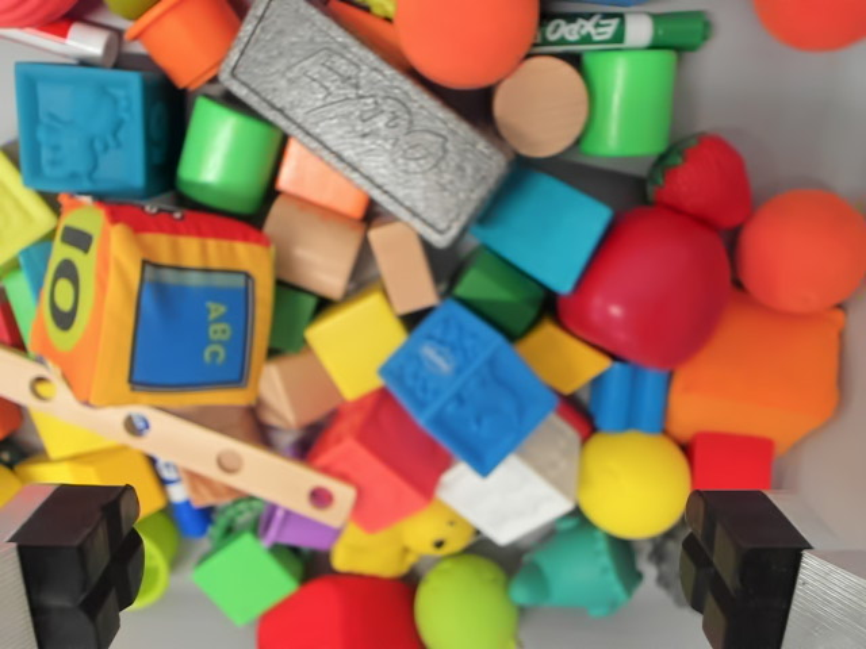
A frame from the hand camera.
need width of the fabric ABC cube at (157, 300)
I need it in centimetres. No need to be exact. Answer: About 10 centimetres
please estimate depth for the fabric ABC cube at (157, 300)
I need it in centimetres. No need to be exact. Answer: About 27 centimetres
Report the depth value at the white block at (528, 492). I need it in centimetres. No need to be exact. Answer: About 35 centimetres
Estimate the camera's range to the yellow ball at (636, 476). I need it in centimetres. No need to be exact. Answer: About 36 centimetres
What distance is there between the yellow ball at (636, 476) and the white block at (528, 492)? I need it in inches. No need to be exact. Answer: About 2 inches
